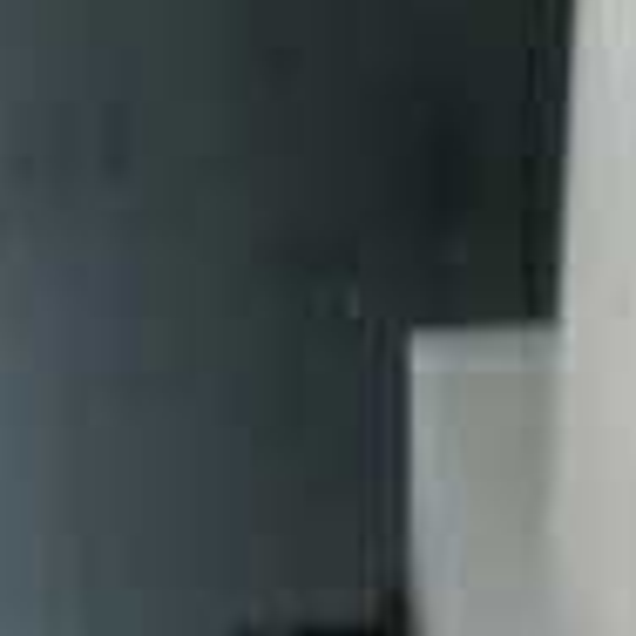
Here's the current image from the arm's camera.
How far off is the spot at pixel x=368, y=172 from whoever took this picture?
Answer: Roughly 147 millimeters
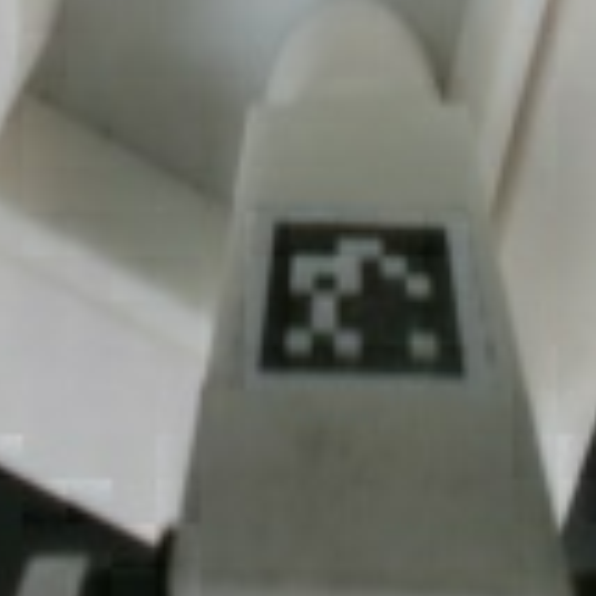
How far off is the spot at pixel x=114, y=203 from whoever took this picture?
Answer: Roughly 146 millimeters
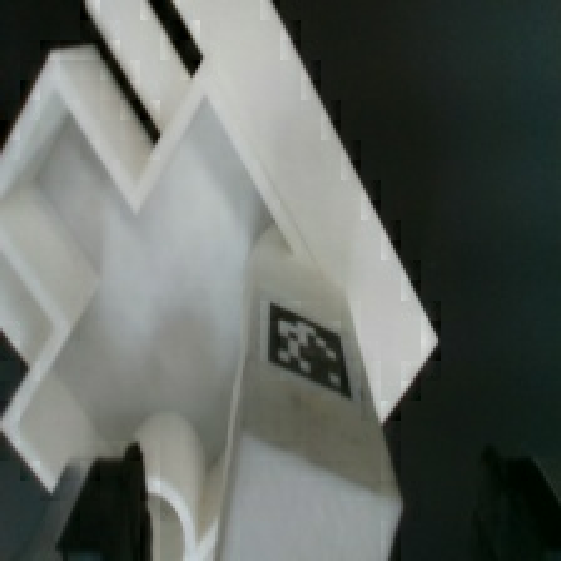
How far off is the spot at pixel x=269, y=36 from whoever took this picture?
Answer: Roughly 115 millimeters
